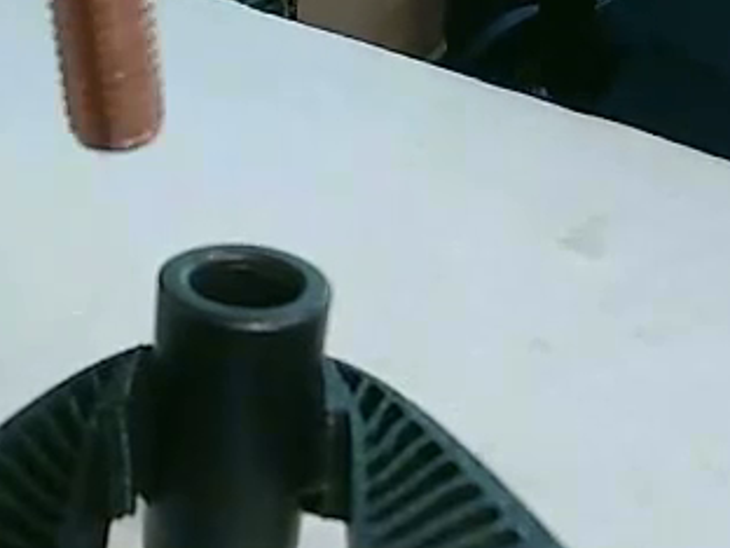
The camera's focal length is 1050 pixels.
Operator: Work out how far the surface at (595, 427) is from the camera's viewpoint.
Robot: Around 0.314 metres.
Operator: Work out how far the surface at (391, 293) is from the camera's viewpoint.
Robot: Around 0.354 metres.
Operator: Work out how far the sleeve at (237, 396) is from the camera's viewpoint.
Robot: Around 0.126 metres.
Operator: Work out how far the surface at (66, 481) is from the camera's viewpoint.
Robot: Around 0.106 metres.
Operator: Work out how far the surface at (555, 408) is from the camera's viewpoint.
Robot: Around 0.319 metres.
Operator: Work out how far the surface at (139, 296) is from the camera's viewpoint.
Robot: Around 0.336 metres.
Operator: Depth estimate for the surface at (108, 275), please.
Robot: It's about 0.344 metres away.
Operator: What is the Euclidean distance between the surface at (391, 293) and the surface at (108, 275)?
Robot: I get 0.094 metres.
